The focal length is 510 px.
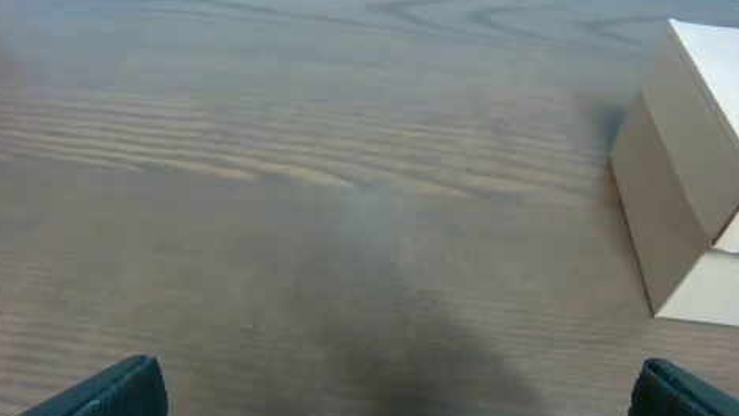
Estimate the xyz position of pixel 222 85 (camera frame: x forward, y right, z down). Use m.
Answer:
(0.396, -0.113, -0.094)

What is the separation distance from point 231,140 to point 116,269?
0.116 meters

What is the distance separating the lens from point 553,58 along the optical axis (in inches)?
17.33

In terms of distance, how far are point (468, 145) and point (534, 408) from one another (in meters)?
0.185

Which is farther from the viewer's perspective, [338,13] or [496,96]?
[338,13]

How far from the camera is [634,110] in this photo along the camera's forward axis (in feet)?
1.033

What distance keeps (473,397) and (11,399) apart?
0.664ft

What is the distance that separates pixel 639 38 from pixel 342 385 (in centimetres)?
43.7

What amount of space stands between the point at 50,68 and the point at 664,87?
1.430ft

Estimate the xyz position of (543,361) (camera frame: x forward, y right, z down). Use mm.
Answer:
(242, 84, 74)

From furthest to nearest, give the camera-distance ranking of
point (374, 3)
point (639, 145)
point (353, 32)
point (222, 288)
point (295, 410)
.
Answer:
point (374, 3) → point (353, 32) → point (639, 145) → point (222, 288) → point (295, 410)

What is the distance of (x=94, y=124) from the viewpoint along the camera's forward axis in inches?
14.17

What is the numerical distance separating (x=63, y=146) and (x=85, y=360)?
0.547 ft

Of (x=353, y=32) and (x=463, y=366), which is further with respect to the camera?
(x=353, y=32)

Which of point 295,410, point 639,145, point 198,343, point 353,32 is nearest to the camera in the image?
point 295,410

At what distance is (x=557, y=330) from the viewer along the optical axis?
25.4 centimetres

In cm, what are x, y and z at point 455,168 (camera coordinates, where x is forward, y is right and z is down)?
(33.6, 5.8, -2.6)

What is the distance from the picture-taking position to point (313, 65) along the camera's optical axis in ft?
1.377

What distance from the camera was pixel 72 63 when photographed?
41.3cm

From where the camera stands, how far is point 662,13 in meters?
0.515

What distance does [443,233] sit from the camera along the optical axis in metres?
0.298

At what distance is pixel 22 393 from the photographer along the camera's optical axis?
229mm

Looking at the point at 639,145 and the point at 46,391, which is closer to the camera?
the point at 46,391
